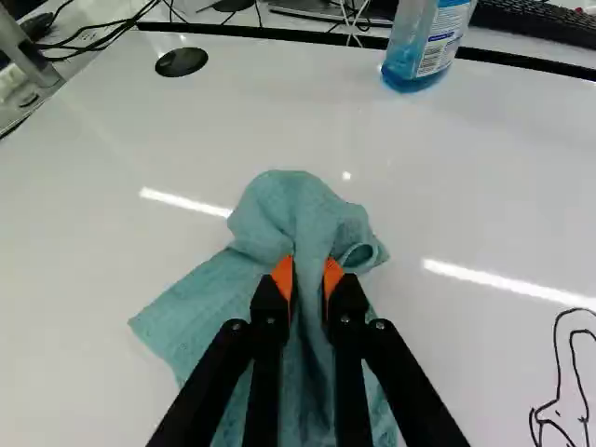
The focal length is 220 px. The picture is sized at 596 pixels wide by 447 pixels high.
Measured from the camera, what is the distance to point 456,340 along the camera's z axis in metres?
0.176

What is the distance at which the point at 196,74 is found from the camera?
34.9cm

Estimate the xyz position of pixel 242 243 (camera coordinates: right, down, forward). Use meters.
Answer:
(-0.054, 0.010, 0.188)

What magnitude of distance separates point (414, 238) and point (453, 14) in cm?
25.8

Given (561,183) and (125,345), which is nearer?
(125,345)

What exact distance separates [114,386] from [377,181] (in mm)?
302

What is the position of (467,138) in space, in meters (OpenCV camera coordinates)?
(0.198, -0.116, 0.272)

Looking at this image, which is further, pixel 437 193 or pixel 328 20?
pixel 328 20

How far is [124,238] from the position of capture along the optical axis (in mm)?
227

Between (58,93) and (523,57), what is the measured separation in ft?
2.505

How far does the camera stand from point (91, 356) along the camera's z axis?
179mm

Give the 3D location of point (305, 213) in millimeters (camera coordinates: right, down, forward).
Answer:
(-1, -13, 160)

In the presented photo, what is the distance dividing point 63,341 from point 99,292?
0.046 metres

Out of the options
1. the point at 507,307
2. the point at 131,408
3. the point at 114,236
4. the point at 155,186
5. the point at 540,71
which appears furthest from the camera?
the point at 540,71

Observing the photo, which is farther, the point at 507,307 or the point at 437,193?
the point at 437,193

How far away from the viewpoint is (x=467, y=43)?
1.181ft

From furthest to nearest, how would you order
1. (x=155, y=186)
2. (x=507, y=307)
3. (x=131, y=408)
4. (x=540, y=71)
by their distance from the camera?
1. (x=540, y=71)
2. (x=155, y=186)
3. (x=507, y=307)
4. (x=131, y=408)

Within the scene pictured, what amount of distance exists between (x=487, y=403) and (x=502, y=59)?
48.0 cm

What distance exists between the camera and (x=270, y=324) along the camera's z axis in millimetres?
116

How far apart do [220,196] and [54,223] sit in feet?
0.609

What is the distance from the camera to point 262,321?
0.381 ft

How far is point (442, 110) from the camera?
0.296 meters

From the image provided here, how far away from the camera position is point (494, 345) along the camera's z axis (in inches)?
6.83
